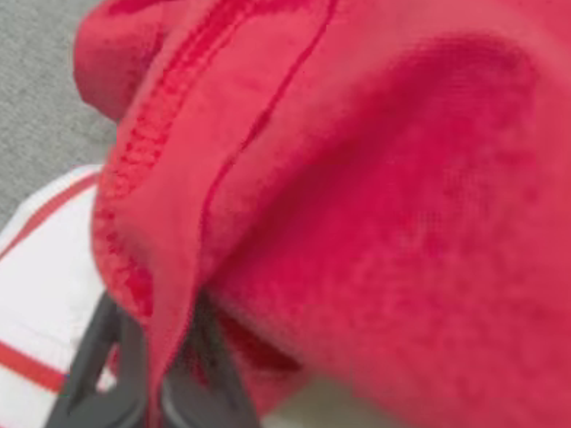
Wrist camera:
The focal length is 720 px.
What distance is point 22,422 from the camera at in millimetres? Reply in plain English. Depth: 111 mm.
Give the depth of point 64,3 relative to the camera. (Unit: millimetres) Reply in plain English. Around 206 mm.
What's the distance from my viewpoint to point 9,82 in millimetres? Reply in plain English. Around 186 mm.
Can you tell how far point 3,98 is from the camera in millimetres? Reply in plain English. 182 mm from the camera.
